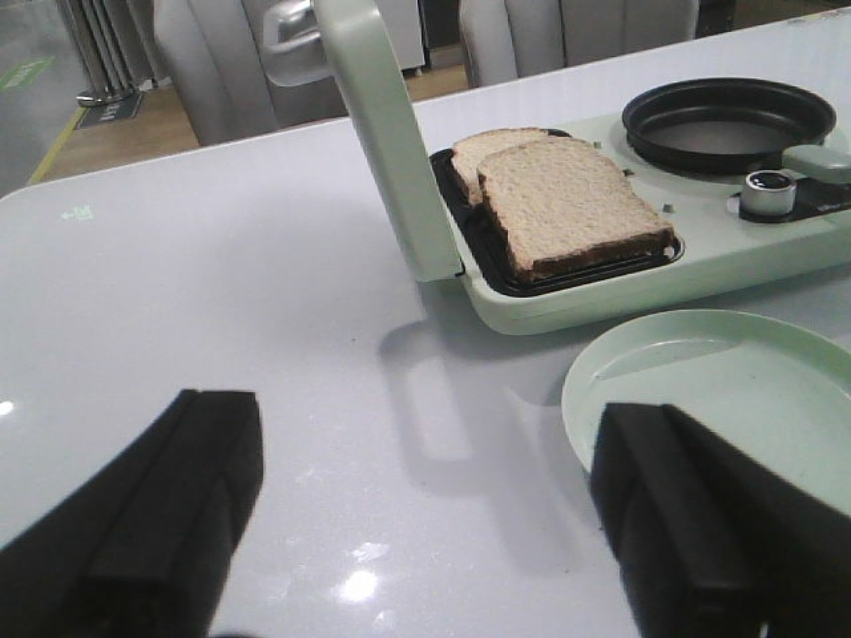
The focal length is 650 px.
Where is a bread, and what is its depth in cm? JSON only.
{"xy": [565, 209], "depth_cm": 45.8}
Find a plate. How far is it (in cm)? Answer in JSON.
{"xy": [761, 379], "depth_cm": 40.9}
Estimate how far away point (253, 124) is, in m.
1.656
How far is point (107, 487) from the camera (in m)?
0.080
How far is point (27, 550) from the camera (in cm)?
6.9
